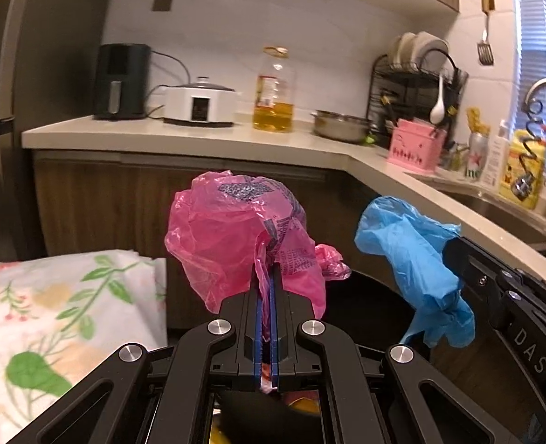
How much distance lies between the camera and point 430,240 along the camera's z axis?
155mm

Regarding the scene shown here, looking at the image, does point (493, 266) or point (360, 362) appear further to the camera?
point (493, 266)

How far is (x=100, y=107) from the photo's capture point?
0.839 metres

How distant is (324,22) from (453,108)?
83.5 centimetres

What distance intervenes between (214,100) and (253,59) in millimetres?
402

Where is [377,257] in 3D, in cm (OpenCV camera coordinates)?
(24.7, 8.6, 63.8)

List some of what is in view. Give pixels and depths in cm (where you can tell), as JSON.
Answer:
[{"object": "air fryer", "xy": [121, 81], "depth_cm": 82.7}, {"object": "crumpled pink plastic bag", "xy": [242, 237], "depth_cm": 13.1}, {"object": "blue bag", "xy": [415, 260], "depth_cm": 14.7}, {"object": "floral cloth", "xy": [4, 326]}, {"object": "white cooker", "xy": [200, 102], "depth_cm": 86.4}, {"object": "oil bottle", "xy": [276, 93], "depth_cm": 98.8}]

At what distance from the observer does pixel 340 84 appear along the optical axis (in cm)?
122.4

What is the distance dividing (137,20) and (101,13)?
0.182 metres

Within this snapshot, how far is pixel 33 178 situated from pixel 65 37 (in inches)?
20.26

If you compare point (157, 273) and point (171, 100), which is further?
point (171, 100)

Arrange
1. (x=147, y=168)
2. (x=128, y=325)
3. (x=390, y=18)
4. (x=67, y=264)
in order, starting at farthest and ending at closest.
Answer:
1. (x=390, y=18)
2. (x=147, y=168)
3. (x=67, y=264)
4. (x=128, y=325)

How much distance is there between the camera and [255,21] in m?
1.039

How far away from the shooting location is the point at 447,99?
92.0 centimetres

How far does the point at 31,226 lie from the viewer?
669 mm

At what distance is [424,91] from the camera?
1.026m

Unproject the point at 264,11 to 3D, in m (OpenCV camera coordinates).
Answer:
(-0.033, -0.940, 1.024)

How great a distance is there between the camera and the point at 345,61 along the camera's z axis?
118.1cm
